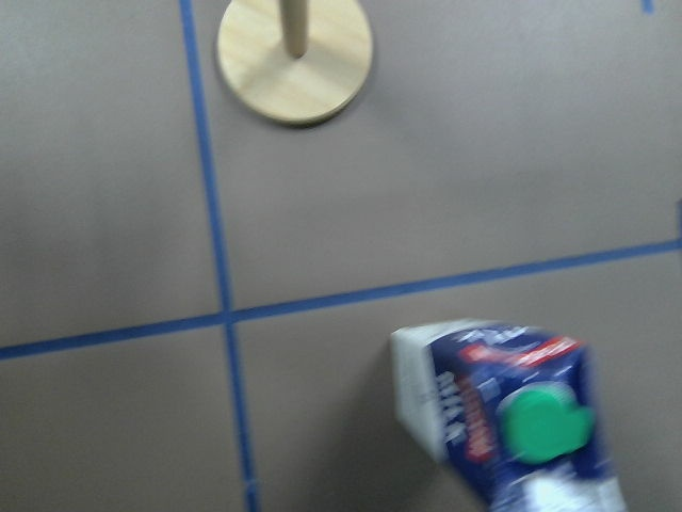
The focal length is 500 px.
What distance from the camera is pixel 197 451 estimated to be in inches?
15.50

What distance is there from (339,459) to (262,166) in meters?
0.245

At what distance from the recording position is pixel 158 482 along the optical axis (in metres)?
0.390

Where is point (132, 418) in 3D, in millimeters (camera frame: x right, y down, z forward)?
(-164, 126, 390)

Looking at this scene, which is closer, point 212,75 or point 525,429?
point 525,429

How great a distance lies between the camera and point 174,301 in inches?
15.57

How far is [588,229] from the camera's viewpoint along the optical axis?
426mm

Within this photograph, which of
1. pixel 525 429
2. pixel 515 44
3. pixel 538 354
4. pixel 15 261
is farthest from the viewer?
pixel 515 44

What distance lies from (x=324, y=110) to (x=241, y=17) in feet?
0.328

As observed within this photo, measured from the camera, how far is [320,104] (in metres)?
0.403

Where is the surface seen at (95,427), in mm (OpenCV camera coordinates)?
(-193, 132, 388)

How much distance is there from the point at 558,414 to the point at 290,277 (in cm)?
23.0

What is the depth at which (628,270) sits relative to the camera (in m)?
0.428

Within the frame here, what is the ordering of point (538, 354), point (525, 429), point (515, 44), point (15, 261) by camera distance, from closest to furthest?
point (525, 429) → point (538, 354) → point (15, 261) → point (515, 44)

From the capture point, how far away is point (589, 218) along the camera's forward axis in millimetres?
427

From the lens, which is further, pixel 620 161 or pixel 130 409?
pixel 620 161

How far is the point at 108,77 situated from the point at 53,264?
6.09 inches

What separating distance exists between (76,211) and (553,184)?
394 mm

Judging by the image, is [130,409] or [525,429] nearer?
[525,429]

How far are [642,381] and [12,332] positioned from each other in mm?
520

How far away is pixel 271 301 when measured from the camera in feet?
1.318

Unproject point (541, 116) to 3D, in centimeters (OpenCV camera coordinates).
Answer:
(17.2, -12.2, 42.6)

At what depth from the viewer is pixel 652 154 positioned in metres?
0.433
